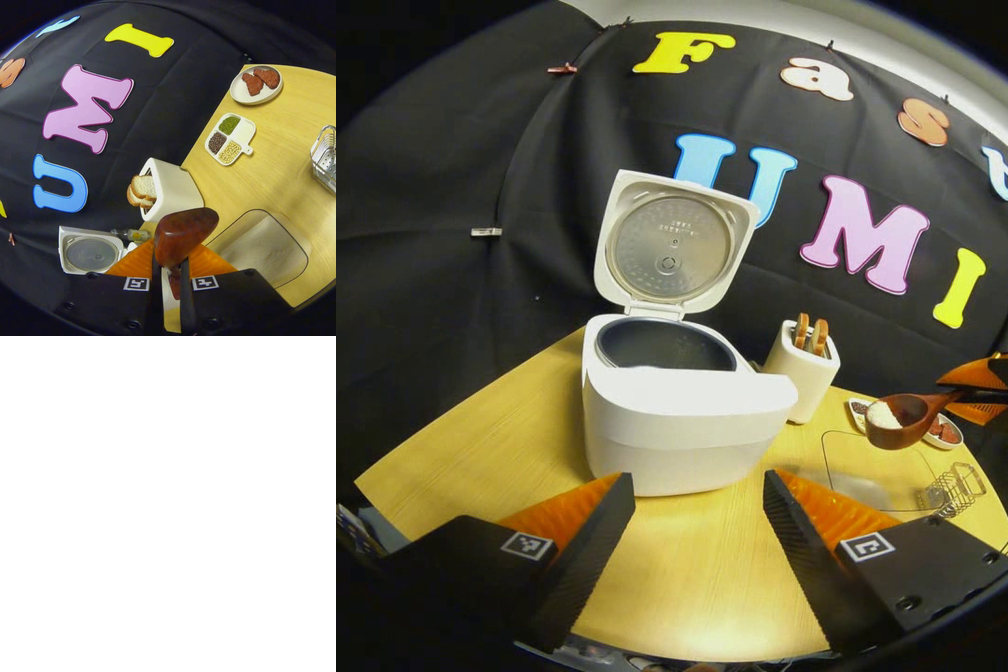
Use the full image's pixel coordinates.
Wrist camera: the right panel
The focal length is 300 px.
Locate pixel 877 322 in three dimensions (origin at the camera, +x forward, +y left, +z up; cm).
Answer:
(69.0, -57.1, 4.7)

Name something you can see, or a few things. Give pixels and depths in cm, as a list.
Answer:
- open rice cooker [679,411]: 24.1 cm
- wooden spoon [906,420]: 26.5 cm

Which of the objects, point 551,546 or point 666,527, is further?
point 666,527

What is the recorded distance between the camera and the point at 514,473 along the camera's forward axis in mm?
305

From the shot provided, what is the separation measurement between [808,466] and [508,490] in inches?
17.85

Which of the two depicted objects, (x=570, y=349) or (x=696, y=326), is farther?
(x=570, y=349)

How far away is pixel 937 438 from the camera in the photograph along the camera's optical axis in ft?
1.598

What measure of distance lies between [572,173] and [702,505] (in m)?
0.913

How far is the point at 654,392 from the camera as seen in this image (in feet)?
0.828

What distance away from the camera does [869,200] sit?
586 millimetres

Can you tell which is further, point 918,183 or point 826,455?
point 918,183

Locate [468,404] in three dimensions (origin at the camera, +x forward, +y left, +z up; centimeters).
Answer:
(39.0, 33.4, -12.2)

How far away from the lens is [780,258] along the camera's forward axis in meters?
0.700

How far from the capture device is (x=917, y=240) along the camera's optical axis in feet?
1.919

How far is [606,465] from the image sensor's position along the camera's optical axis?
0.277 metres

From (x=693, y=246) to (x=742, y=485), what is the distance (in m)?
0.416

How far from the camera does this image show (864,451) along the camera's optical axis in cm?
47.5

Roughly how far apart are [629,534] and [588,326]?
0.324 m
